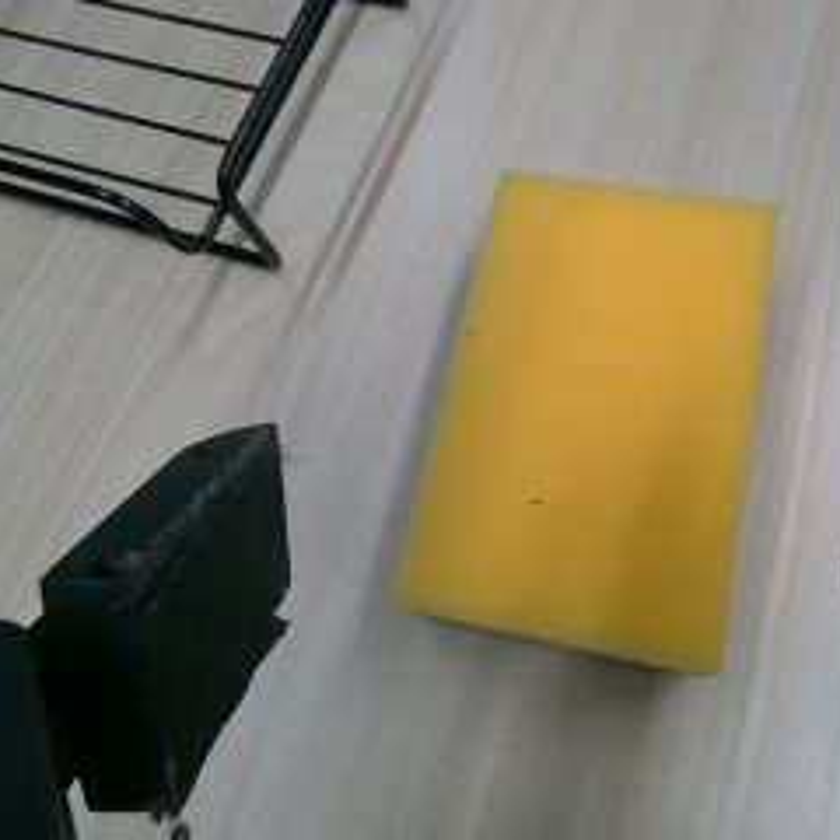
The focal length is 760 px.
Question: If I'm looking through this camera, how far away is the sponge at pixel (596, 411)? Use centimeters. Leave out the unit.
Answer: 16.5

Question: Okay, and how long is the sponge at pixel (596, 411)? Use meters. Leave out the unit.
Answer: 0.107

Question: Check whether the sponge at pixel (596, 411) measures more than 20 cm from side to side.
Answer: no

